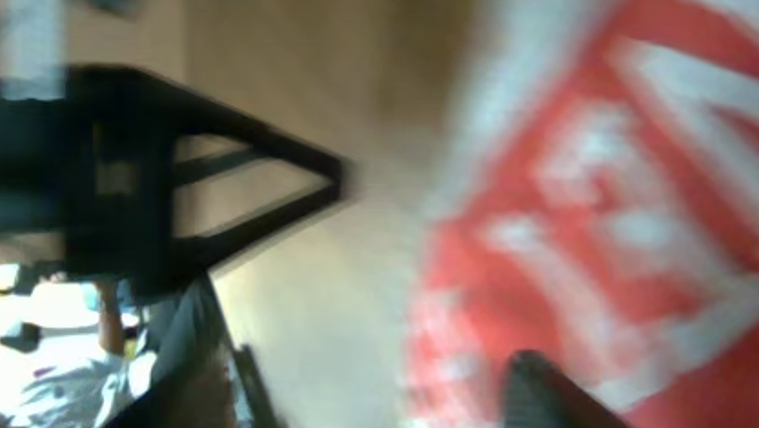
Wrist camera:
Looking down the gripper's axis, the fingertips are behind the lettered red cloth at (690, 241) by 4.3 centimeters.
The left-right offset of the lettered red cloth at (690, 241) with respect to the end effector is 7.4 centimeters to the right.
